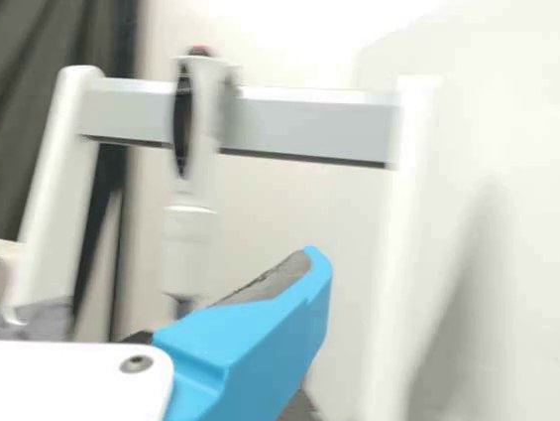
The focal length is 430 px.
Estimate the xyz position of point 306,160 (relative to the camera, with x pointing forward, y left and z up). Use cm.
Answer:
(30.3, -1.9, 3.5)

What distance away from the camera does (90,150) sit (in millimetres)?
363

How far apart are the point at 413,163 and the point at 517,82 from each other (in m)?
0.090

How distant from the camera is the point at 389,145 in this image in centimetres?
27.9

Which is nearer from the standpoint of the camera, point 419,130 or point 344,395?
point 419,130

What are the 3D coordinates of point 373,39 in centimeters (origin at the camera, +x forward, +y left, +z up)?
(48.8, -10.5, 19.3)

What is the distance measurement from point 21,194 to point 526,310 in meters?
1.158

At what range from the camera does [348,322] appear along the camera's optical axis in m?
0.477

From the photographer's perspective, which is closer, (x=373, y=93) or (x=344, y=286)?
(x=373, y=93)

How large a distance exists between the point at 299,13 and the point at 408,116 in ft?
3.106

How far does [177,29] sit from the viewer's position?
1.225m

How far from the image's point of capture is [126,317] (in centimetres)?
123.1

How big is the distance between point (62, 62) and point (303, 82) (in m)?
0.630

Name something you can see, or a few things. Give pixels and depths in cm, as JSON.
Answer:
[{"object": "pipette", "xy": [188, 246], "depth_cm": 27.4}]

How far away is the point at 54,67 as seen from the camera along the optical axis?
1124mm

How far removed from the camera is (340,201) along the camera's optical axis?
1.770 feet

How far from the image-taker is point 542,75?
10.41 inches

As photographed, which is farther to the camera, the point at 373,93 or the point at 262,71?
the point at 262,71
